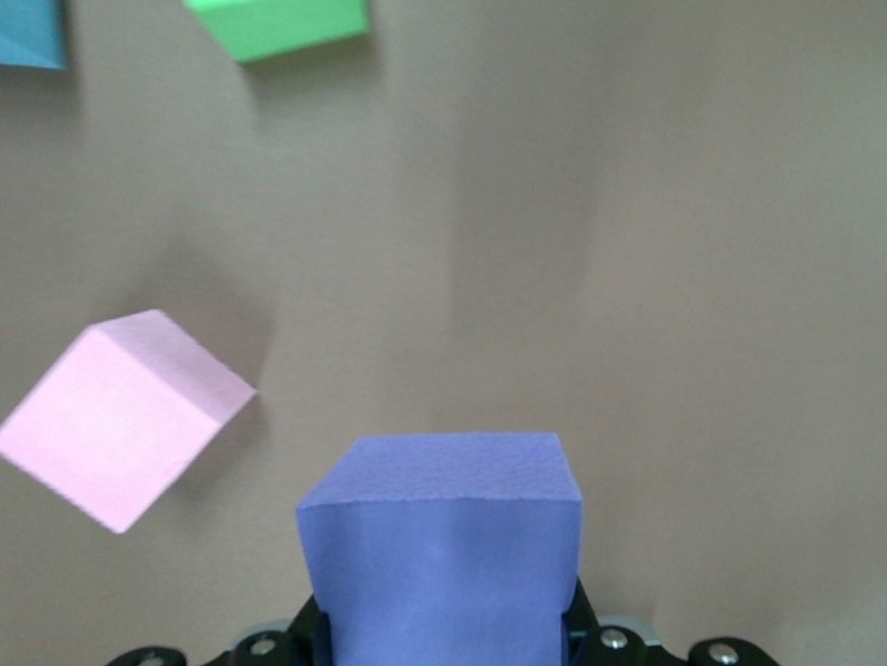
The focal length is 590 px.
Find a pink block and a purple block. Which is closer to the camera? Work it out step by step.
Pink block: at (133, 400), depth: about 22.8 cm
Purple block: at (443, 538), depth: about 11.8 cm
Compare the depths: 11.8 < 22.8
Closer: purple block
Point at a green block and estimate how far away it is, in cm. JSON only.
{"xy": [252, 29], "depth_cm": 23.1}
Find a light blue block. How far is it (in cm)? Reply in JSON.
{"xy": [32, 38], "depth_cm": 24.2}
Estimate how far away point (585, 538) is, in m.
0.331
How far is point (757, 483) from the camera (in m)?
0.339
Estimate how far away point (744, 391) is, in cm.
32.7
